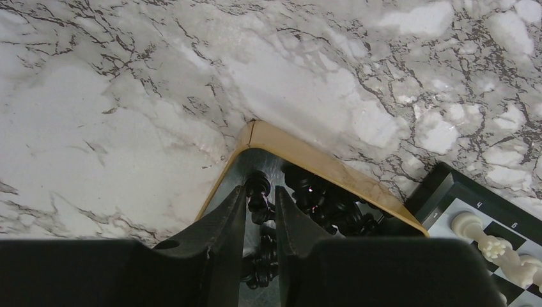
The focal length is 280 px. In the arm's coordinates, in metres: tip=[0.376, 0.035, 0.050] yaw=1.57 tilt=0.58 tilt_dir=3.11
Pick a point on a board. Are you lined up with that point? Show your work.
Board: at (449, 195)
Spot straight below the gripper: (260, 175)
Offset right in the picture ≈ 0.118 m
Offset up in the picture ≈ -0.012 m
Picture right, in the arm's axes = (cos(yaw), sin(yaw)) = (cos(1.57), sin(1.57)) = (0.001, 1.000)
Picture up, in the arm's axes = (-sin(yaw), cos(yaw)) = (-1.000, 0.001)
Move = offset right × picture right + offset up × picture up = 0.118 × (0.001, 1.000) + (-0.012) × (-1.000, 0.001) = (0.012, 0.118) m
New position = tip + move = (0.376, 0.035) + (0.012, 0.118) = (0.388, 0.153) m
Distance to move = √(0.012² + 0.118²) = 0.119 m
Lined up (within 0.02 m)? 0.119 ≥ 0.02, so no
